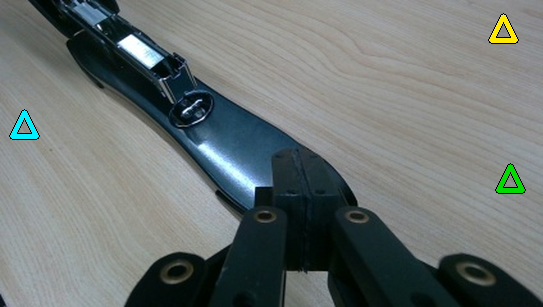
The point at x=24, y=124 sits twenty centimetres from the camera.
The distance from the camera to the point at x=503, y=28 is twenty centimetres.
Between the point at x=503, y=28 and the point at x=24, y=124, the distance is thirty-five centimetres.
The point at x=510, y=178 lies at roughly fifteen centimetres from the camera.
